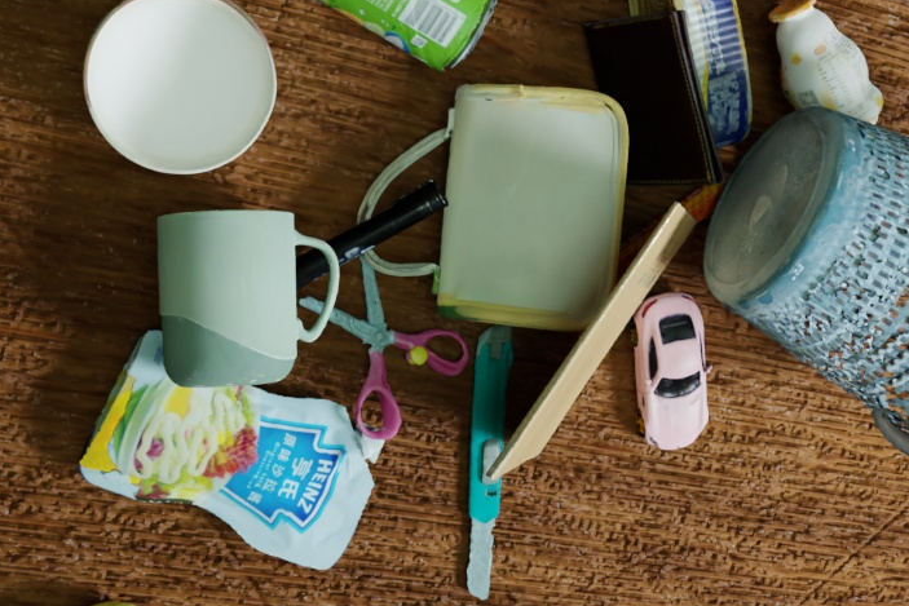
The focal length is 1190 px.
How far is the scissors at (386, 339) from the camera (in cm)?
81.7
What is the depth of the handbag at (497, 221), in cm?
81.7
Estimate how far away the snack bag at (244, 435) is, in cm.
79.3
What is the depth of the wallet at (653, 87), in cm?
82.0
